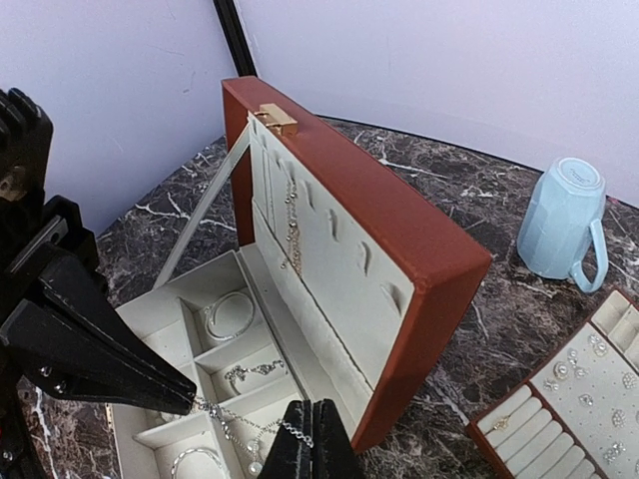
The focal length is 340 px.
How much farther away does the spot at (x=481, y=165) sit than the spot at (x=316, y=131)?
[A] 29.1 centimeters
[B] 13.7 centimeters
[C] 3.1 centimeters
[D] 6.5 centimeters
[A]
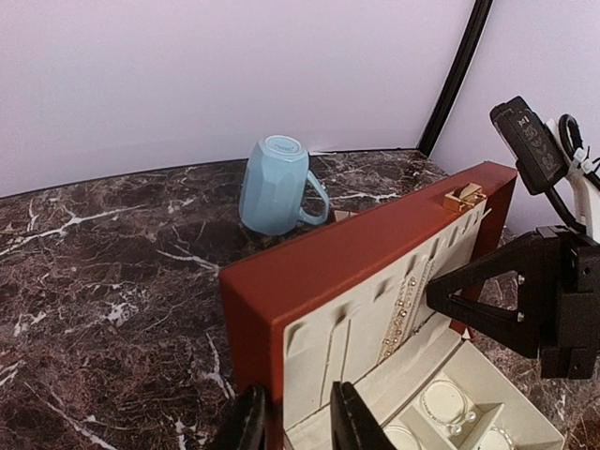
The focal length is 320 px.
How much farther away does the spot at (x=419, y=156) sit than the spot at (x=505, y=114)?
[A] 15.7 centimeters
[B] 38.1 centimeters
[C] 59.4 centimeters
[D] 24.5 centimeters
[C]
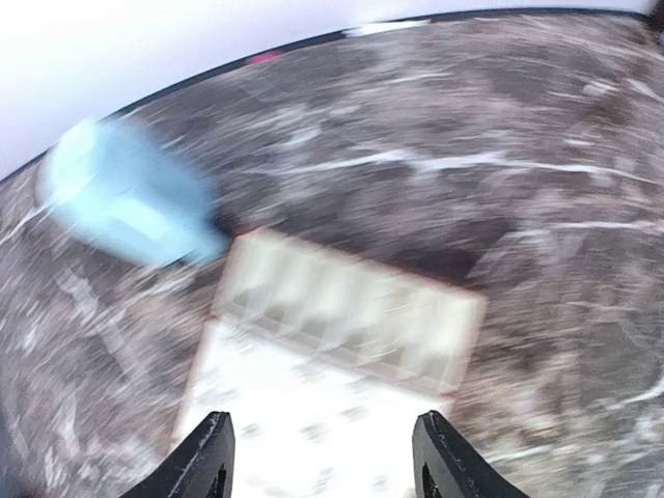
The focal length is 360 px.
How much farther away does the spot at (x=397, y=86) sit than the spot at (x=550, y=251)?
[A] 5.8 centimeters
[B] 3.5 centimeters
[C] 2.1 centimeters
[A]
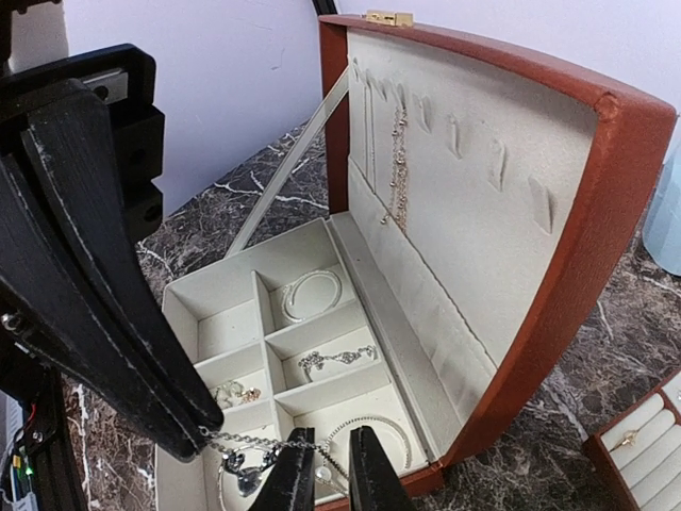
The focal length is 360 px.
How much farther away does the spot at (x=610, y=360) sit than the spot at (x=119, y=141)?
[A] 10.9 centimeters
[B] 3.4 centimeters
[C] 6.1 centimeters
[A]
